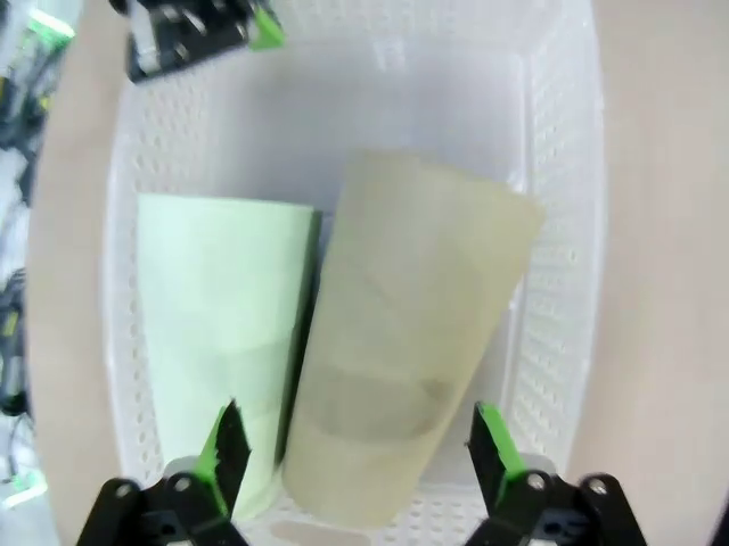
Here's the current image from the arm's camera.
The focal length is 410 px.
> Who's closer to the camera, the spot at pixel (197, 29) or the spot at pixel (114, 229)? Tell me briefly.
The spot at pixel (197, 29) sits closer.
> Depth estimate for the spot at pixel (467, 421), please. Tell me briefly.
About 22.4 centimetres.
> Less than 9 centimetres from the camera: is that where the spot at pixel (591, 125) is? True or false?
False.
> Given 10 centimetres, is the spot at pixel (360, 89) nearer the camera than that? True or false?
False.
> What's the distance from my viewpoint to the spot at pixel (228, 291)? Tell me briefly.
Depth: 14.5 centimetres.
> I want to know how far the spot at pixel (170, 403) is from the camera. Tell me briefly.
About 15.7 centimetres from the camera.
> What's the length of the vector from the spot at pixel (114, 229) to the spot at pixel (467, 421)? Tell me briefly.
Best guess: 21.2 centimetres.
